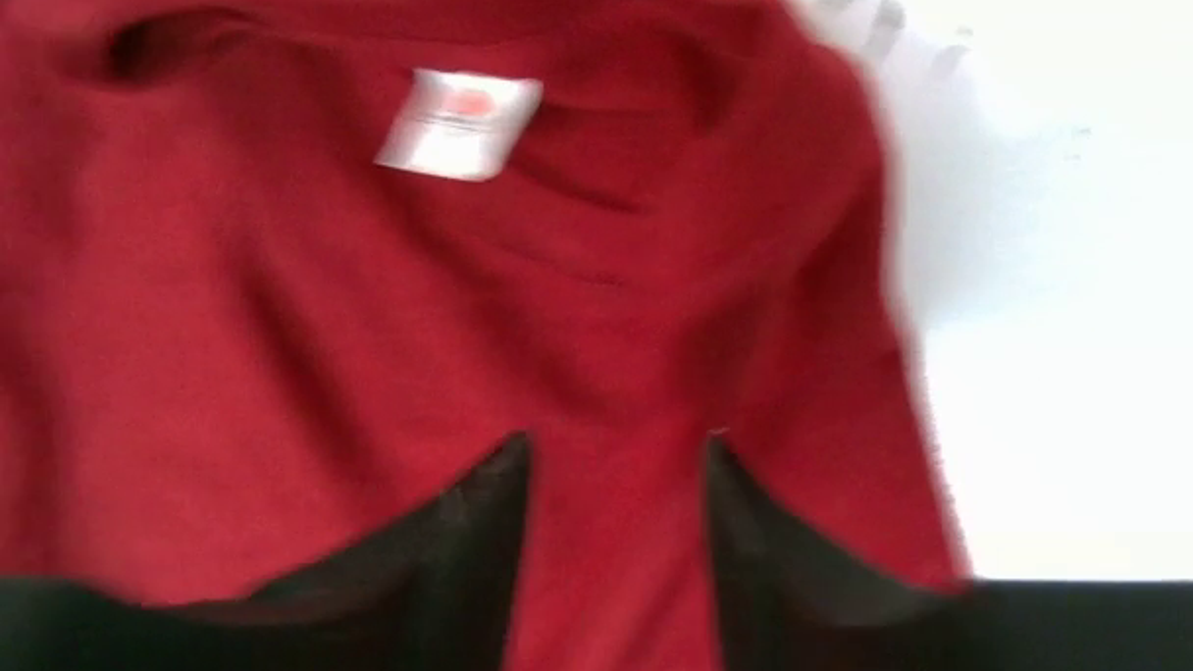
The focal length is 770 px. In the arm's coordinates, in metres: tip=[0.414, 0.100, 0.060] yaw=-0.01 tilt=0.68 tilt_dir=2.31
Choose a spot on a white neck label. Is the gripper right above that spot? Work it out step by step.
White neck label: pixel (456, 124)
Spot straight below the gripper: (704, 377)
Error right in the picture ≈ -0.068 m
Error up in the picture ≈ 0.054 m
Picture right, in the arm's axes = (cos(yaw), sin(yaw)) = (cos(-0.01), sin(-0.01)) = (1.000, -0.010)
Picture up, in the arm's axes = (-sin(yaw), cos(yaw)) = (0.010, 1.000)
Move = error right × picture right + error up × picture up = -0.068 × (1.000, -0.010) + 0.054 × (0.010, 1.000) = (-0.067, 0.055) m
New position = tip + move = (0.414, 0.100) + (-0.067, 0.055) = (0.347, 0.155) m
Distance to move = √((-0.067)² + 0.055²) = 0.087 m
Lined up (within 0.02 m)? 0.087 ≥ 0.02, so no
